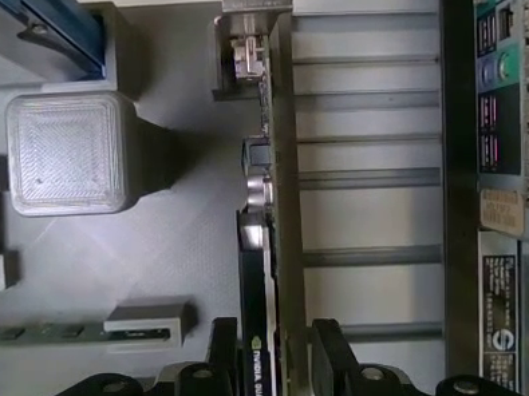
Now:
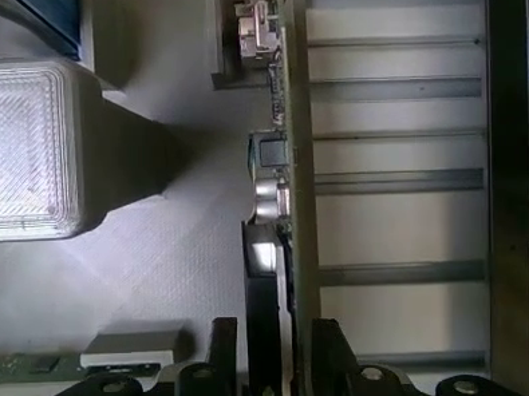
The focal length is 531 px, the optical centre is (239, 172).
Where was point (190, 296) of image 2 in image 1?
[194, 274]
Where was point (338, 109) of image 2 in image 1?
[319, 117]
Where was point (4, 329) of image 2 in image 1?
[37, 303]
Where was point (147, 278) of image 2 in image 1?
[158, 260]
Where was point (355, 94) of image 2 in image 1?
[333, 104]
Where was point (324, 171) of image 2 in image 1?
[307, 170]
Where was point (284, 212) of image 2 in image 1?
[268, 200]
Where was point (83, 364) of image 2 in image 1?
[106, 329]
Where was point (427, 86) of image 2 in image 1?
[395, 97]
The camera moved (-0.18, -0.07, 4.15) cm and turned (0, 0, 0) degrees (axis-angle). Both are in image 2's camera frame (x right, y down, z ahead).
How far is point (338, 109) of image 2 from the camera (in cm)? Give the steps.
Match in image 1: (319, 117)
Lens distortion: small
Corrected for the turn = (319, 117) rotated by (0, 0, 0) degrees = (319, 117)
Shift in x = 319 − 338 = -19 px
Pixels from centre = 319 − 239 = 80 px
Depth = (focal length × move right − pixels from centre × move ahead) / shift = (531 × (-0.18) − 80 × 4.15) / (-19) = (-95.58 − 332) / (-19) = -427.58 / (-19) = 22.5 cm
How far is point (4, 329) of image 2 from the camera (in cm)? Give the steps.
Match in image 1: (37, 303)
Lens distortion: small
Corrected for the turn = (37, 303) rotated by (0, 0, 0) degrees = (37, 303)
Shift in x = 37 − 4 = 33 px
Pixels from centre = 37 − 239 = -202 px
Depth = (focal length × move right − pixels from centre × move ahead) / shift = (531 × (-0.18) − (-202) × 4.15) / 33 = (-95.58 − (-838.3)) / 33 = 742.72 / 33 = 22.5 cm
